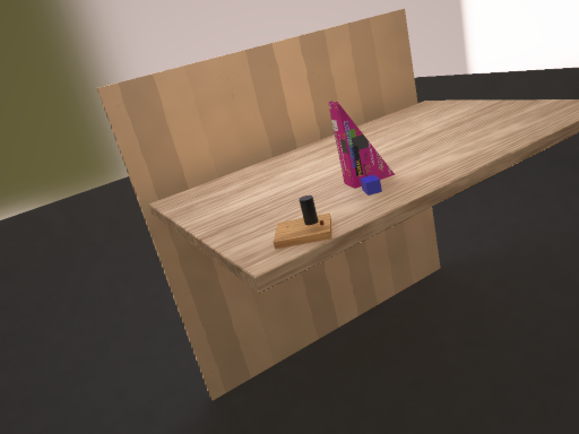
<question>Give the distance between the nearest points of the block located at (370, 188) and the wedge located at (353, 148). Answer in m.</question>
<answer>0.026</answer>
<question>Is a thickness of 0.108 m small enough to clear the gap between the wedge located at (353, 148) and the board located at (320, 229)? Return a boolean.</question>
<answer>true</answer>
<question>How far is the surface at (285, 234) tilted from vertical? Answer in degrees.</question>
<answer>89</answer>
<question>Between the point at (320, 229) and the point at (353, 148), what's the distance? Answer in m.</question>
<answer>0.244</answer>
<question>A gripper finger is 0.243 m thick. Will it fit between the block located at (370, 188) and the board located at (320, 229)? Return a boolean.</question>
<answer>false</answer>
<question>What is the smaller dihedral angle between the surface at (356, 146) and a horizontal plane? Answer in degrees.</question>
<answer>90</answer>
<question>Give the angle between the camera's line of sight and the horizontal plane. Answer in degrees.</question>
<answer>20</answer>
